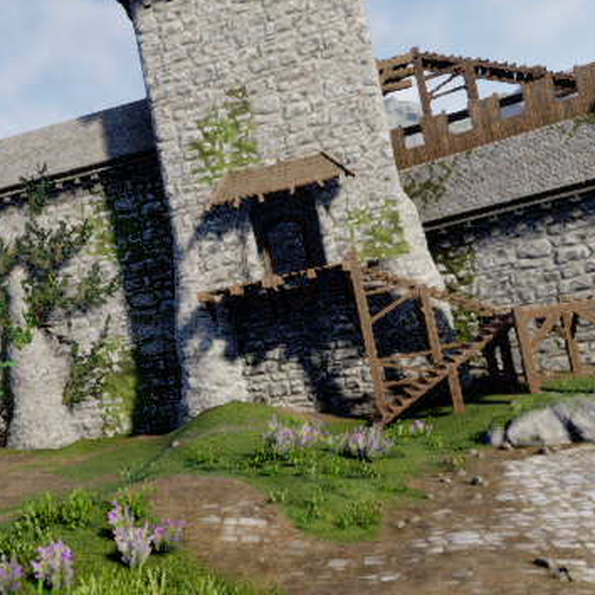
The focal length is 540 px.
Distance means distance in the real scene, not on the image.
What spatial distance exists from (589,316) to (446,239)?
779 centimetres

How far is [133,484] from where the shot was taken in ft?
42.1

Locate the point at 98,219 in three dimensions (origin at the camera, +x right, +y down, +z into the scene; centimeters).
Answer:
(-1030, -399, 2690)

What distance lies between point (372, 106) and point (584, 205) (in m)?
9.49

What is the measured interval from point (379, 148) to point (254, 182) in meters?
5.30

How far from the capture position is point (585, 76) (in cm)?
2432

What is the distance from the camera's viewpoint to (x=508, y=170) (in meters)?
24.4

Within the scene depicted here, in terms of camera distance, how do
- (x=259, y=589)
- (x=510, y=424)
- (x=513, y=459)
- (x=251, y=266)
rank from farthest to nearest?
(x=251, y=266)
(x=510, y=424)
(x=513, y=459)
(x=259, y=589)

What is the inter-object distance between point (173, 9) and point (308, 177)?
9.92 m

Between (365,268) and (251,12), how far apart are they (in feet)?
40.7

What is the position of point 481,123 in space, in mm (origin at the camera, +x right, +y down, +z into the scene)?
(7774, -7434, 25408)

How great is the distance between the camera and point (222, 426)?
59.2 ft

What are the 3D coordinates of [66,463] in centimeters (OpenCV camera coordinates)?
(-1042, 747, 2257)

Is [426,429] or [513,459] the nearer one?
[513,459]

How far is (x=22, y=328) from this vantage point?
85.2ft

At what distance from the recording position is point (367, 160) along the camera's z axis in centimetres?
2351

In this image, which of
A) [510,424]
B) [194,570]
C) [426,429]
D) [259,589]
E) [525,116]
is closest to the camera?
[259,589]

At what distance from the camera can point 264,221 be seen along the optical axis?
24.3 m

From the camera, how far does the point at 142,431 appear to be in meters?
26.0

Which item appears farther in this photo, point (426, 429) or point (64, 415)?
point (64, 415)

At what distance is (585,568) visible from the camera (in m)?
7.23

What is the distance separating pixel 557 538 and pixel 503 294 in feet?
56.7

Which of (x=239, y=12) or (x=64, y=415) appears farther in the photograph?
(x=64, y=415)
